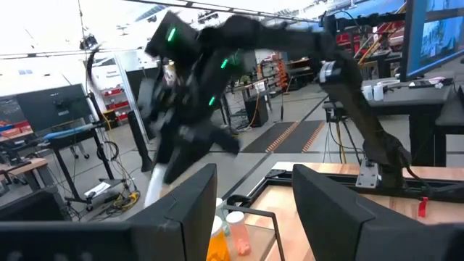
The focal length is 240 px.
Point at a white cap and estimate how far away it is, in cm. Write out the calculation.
Pixel: (234, 218)
Edge pixels: (226, 220), (243, 215)
Size in the image = sqrt((243 - 226)^2 + (220 - 215)^2) = 18 px
Actual size: about 2.6 cm
Depth = focal length * actual size / size in the image = 240 * 2.6 / 18 = 34.7 cm
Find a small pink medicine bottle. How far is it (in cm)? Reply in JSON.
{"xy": [239, 233], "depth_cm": 34.1}
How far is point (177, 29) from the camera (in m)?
0.31
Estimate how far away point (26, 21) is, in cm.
341.8
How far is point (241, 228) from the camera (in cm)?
34.0
